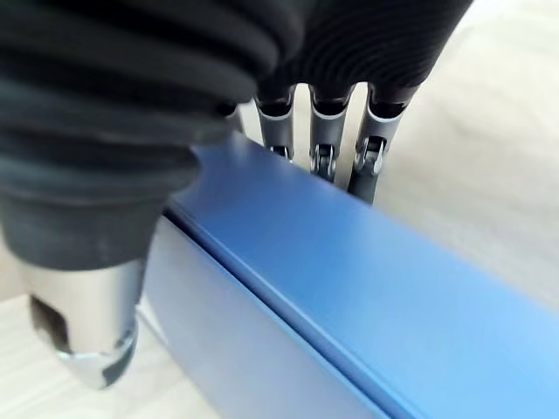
1. What's the distance from my viewpoint to the surface at (258,373)? Roughly is fine.
103 millimeters
2. What's the distance from my viewpoint to the surface at (449,51)? Roughly is fine.
141 millimeters
3. What's the distance from my viewpoint to the surface at (90,359)? Roughly is fine.
73 millimeters
4. What's the distance from my viewpoint to the surface at (292,245)? Roughly is fine.
83 millimeters
5. What's the distance from my viewpoint to the surface at (103,347)? Roughly is fine.
73 millimeters
6. What's the distance from my viewpoint to the surface at (348,288)? Roughly is fine.
76 millimeters
7. How far away from the viewer does the surface at (275,361) sit? Roughly is fine.
87 millimeters
8. In the actual world, the surface at (348,288) is how far from the surface at (449,51)? Roughly is fine.
144 millimeters
